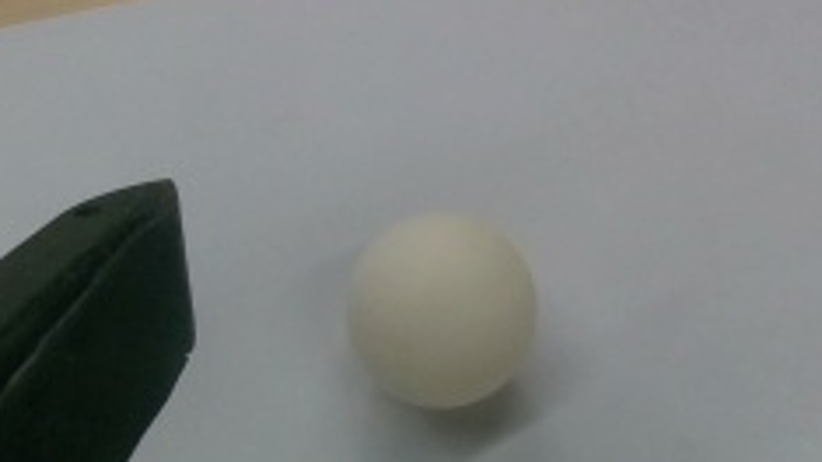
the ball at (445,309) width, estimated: 0.038 meters
